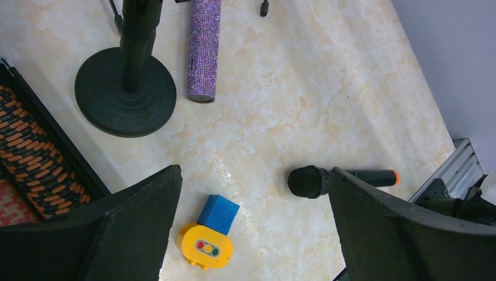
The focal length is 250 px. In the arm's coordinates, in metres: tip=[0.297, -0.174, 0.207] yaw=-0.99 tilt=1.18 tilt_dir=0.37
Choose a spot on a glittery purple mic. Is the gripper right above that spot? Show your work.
Glittery purple mic: pixel (205, 20)
Spot straight below the gripper: (182, 192)
Offset right in the picture ≈ 0.003 m
Offset up in the picture ≈ 0.219 m
Picture right, in the arm's axes = (cos(yaw), sin(yaw)) = (cos(-0.99), sin(-0.99)) = (0.549, -0.836)
Picture up, in the arm's axes = (-sin(yaw), cos(yaw)) = (0.836, 0.549)
Move = offset right * picture right + offset up * picture up = 0.003 * (0.549, -0.836) + 0.219 * (0.836, 0.549) = (0.185, 0.118) m
Goal = tip + move = (0.297, -0.174) + (0.185, 0.118) = (0.482, -0.056) m
Length of the move = sqrt(0.185^2 + 0.118^2) = 0.219 m
Lined up (within 0.02 m)? 0.219 >= 0.02, so no
